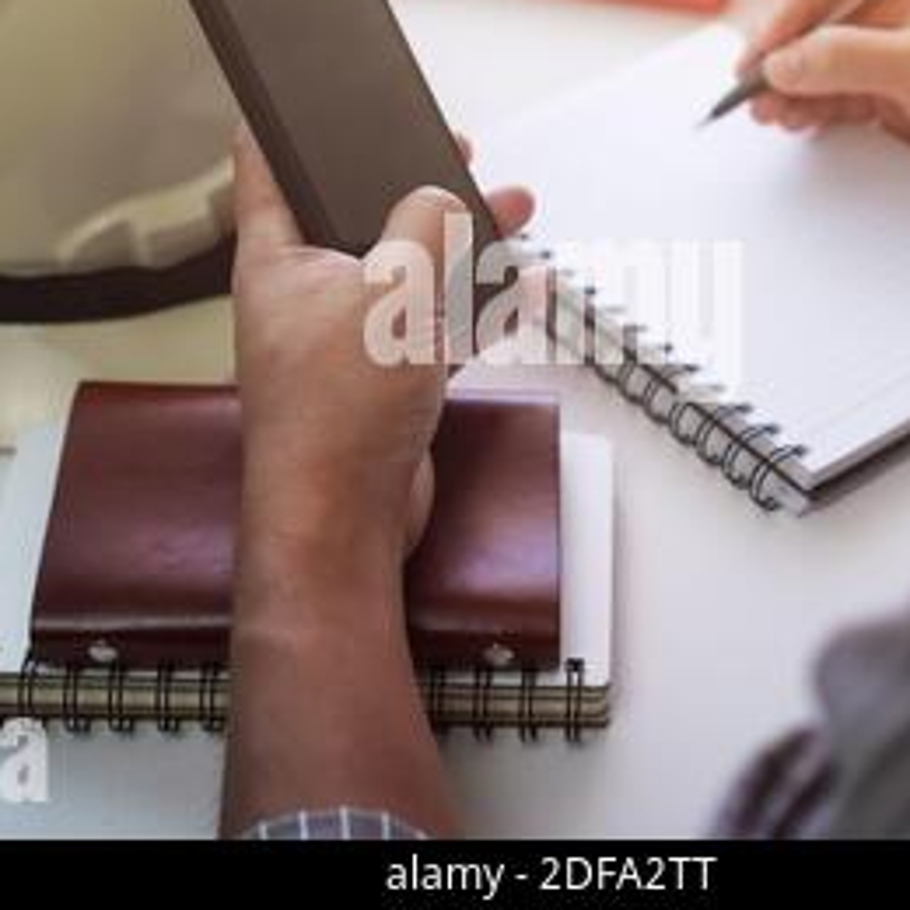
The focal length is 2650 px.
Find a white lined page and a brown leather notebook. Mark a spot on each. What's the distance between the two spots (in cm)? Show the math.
White lined page: at (810, 246), depth: about 94.7 cm
Brown leather notebook: at (187, 533), depth: about 83.9 cm
Gap across the image: about 22.9 cm
Depth gap = 94.7 - 83.9 = 10.8 cm
Total distance = sqrt(gap across the image^2 + depth gap^2) = sqrt(22.9^2 + 10.8^2) = 25.3 cm
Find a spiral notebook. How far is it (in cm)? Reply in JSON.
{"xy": [211, 691], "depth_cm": 82.4}
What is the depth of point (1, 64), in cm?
86.9
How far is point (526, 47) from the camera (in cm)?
105.7
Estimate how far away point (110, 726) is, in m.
0.828
